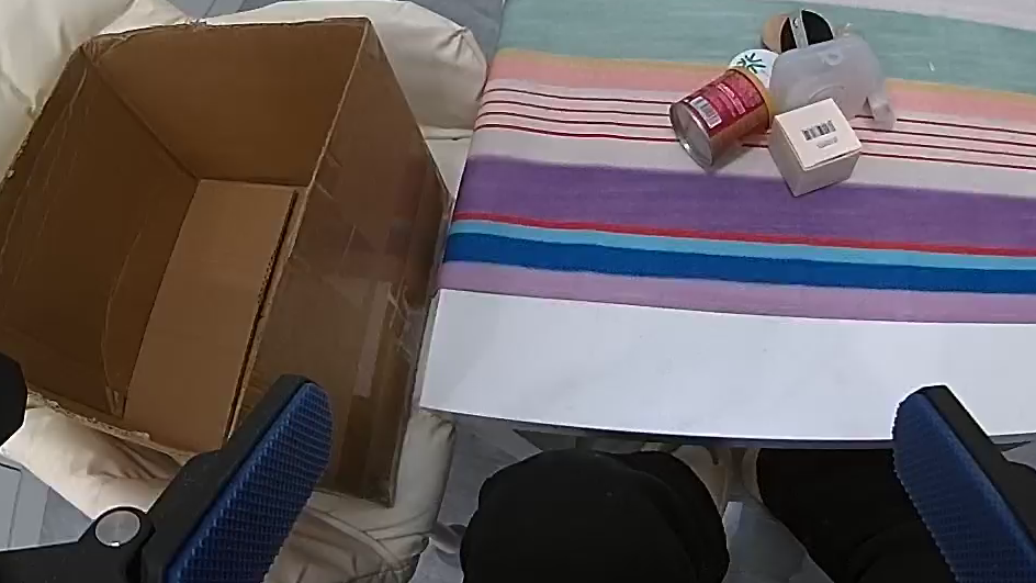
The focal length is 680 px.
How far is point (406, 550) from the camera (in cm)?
46.0
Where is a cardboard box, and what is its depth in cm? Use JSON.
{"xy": [217, 210], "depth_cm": 58.7}
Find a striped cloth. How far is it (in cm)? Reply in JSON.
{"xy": [973, 210], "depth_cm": 48.9}
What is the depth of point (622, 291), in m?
0.48
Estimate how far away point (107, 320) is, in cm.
48.4
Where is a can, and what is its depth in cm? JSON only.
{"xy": [729, 111], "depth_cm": 49.0}
